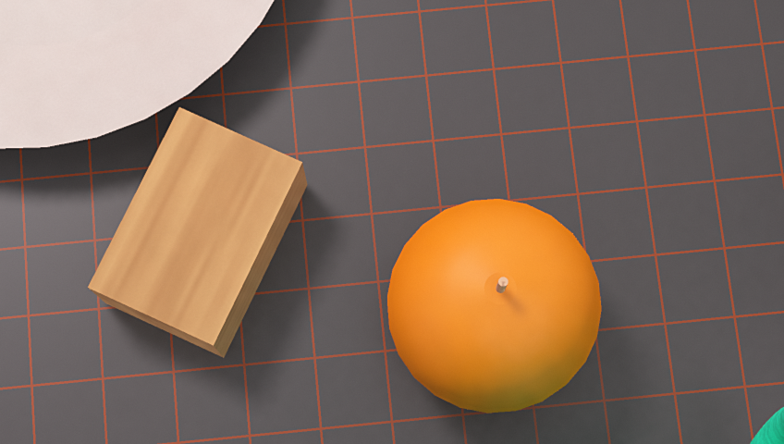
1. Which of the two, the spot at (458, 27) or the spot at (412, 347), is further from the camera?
The spot at (458, 27)
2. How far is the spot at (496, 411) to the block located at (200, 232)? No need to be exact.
Approx. 10 cm
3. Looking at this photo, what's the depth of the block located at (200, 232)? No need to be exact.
Approx. 43 cm
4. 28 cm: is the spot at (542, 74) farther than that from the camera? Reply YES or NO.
YES
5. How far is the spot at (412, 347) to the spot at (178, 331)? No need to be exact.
Approx. 7 cm
